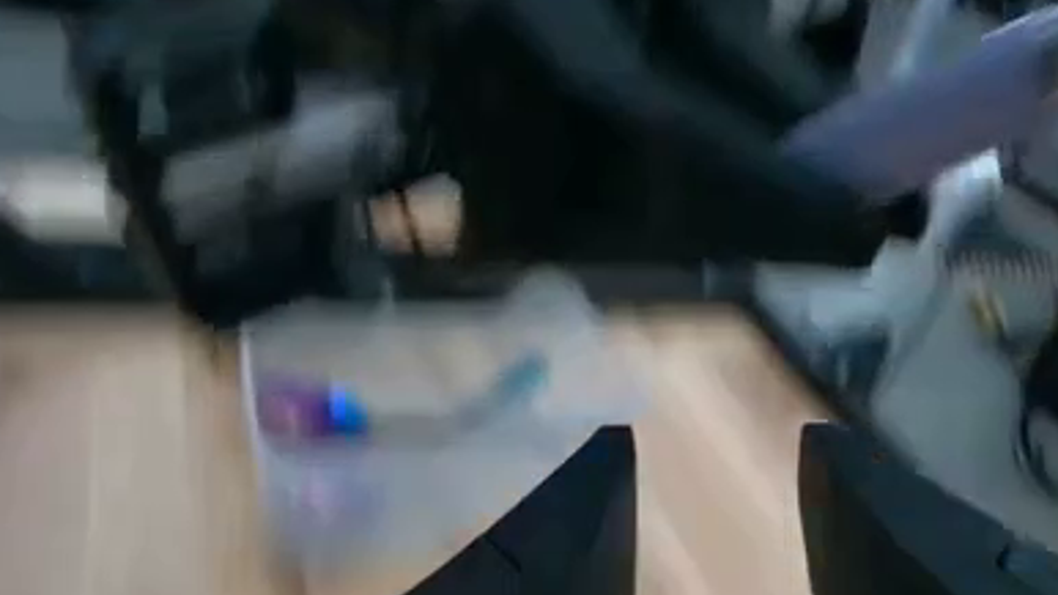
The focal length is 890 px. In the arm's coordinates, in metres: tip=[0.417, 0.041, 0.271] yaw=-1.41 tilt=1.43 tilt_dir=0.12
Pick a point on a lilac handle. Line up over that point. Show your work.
Lilac handle: at (900, 132)
Going straight down, the gripper lands: below the image
Error right in the image ≈ 0.021 m
Error up in the image ≈ 0.045 m
Image right, in the arm's axes = (cos(yaw), sin(yaw)) = (cos(-1.41), sin(-1.41)) = (0.160, -0.987)
Image up, in the arm's axes = (-sin(yaw), cos(yaw)) = (0.987, 0.160)
Move = error right · image right + error up · image up = 0.021 · (0.160, -0.987) + 0.045 · (0.987, 0.160) = (0.048, -0.014) m
Target = tip + move = (0.417, 0.041) + (0.048, -0.014) = (0.465, 0.027) m
Length of the move = √(0.048² + (-0.014)²) = 0.050 m
Lined up before moving (within 0.02 m)? 0.050 ≥ 0.02, so no
